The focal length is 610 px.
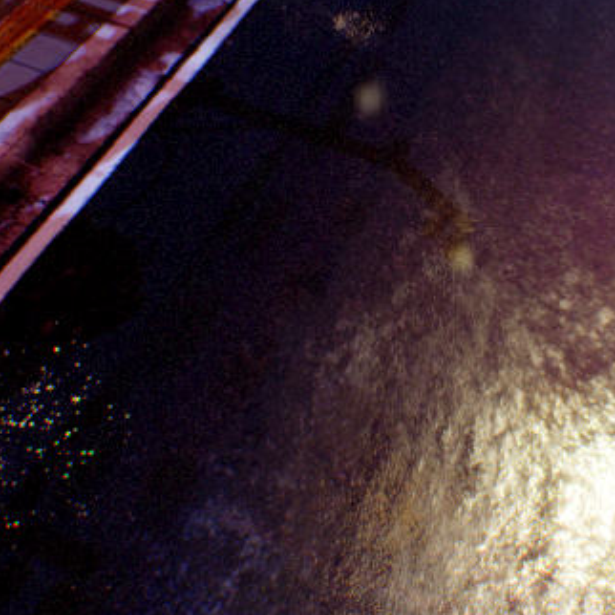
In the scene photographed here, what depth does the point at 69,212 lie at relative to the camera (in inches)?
182

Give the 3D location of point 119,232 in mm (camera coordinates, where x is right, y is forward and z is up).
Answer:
(-1262, 4519, 567)

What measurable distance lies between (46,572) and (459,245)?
2.97 m

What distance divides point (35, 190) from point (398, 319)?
8.99 feet

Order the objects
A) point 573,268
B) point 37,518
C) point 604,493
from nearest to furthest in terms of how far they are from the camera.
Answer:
point 604,493 → point 37,518 → point 573,268

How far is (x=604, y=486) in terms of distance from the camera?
359cm

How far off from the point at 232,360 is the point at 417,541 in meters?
1.51

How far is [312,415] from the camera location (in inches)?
154

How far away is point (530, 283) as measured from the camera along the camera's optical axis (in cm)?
414

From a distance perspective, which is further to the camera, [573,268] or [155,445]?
[573,268]

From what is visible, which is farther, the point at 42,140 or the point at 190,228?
the point at 42,140

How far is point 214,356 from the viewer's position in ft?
13.5

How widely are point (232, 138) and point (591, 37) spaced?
351cm

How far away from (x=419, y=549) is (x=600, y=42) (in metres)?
4.60

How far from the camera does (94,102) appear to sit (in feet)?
16.5

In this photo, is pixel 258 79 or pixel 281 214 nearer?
pixel 281 214

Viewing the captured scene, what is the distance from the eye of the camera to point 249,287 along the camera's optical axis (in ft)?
14.0

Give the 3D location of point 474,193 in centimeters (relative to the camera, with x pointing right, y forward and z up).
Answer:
(128, 448, 87)

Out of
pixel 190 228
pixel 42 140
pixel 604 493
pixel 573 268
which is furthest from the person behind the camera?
pixel 42 140

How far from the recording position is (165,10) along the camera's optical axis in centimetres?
534

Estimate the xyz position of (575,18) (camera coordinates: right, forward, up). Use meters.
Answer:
(2.61, 5.26, 2.83)

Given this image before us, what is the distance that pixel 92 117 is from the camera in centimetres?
495

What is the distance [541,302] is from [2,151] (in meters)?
3.89
